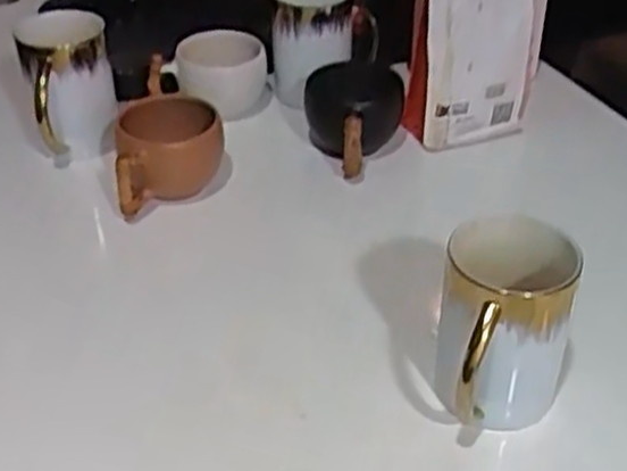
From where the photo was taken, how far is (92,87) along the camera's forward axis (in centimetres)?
70.1

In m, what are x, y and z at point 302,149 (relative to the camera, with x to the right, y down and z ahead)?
(-0.009, -0.073, 0.755)

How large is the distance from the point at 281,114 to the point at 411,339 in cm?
29.8

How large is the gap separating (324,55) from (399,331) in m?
0.272

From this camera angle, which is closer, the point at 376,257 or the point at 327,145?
the point at 376,257

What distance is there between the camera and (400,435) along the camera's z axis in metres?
0.511

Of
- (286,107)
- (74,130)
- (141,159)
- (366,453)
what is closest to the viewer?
(366,453)

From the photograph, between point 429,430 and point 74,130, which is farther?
point 74,130

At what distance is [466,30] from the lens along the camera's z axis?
0.707 m

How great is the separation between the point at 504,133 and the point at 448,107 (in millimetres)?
71

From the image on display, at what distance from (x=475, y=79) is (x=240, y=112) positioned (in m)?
0.208

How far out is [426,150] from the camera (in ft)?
2.500

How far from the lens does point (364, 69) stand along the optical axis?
74.2 centimetres

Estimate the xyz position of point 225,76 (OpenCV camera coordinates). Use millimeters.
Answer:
(-76, -137, 769)

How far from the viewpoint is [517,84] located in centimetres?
75.7

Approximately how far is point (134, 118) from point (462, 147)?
28.9 cm

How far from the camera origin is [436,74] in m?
0.694

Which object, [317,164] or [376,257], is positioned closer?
[376,257]

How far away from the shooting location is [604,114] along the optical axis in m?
0.805

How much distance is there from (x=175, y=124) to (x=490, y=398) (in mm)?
317

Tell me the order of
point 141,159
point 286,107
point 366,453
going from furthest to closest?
point 286,107
point 141,159
point 366,453

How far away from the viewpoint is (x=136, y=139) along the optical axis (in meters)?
0.648

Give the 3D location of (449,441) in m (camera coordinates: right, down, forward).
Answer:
(0.077, 0.117, 0.506)
